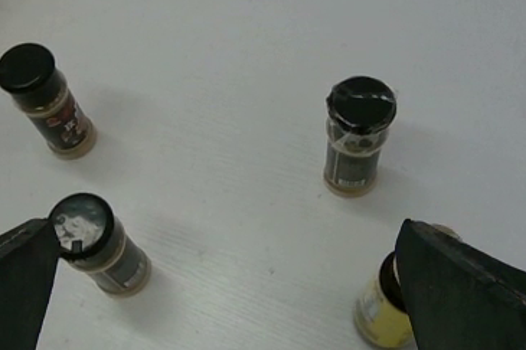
**Question:** I'm wondering whether the black lid at <360, 102> is less wide than 2 cm.
(A) Yes
(B) No
**Answer:** (B) No

